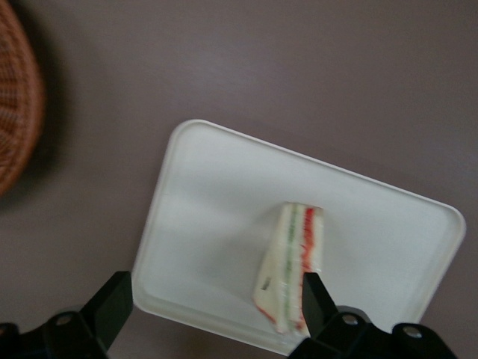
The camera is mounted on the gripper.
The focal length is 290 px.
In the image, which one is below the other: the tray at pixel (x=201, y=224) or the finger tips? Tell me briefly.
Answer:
In the image, the finger tips are below the tray at pixel (x=201, y=224).
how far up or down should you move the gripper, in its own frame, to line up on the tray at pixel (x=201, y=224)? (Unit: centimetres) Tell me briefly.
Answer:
You'd move 3.6 centimetres down.
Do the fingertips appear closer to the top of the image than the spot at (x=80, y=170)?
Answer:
No.
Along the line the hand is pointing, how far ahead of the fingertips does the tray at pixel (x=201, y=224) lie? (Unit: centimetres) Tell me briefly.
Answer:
20.9 centimetres more.
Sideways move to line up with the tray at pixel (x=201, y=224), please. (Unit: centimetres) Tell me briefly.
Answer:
3.8 centimetres left, approximately.
